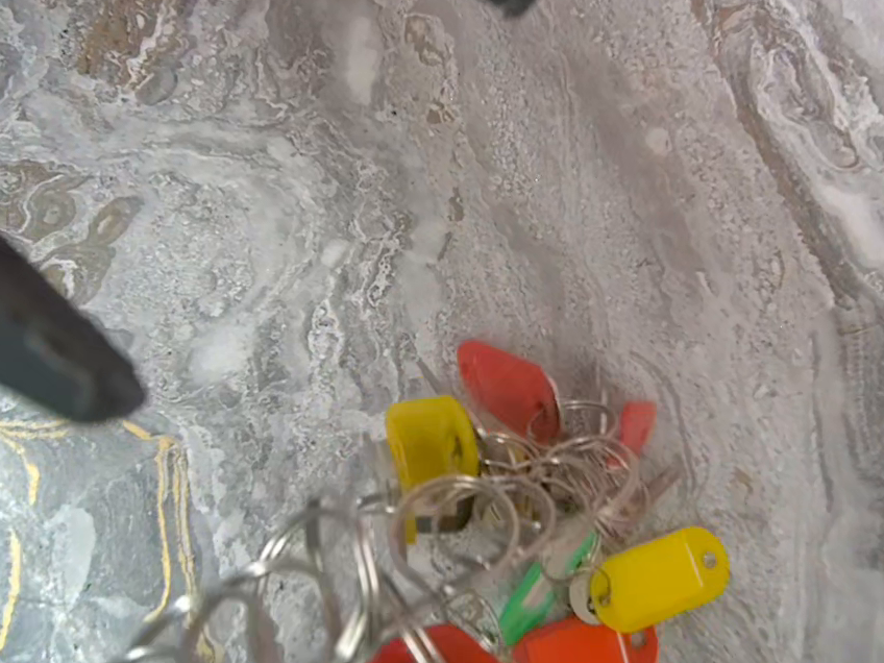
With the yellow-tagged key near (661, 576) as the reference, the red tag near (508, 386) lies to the left in the picture.
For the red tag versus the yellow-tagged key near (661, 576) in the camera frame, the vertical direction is up.
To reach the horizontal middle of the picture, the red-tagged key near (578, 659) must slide left.
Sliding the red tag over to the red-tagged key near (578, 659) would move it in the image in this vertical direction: down.
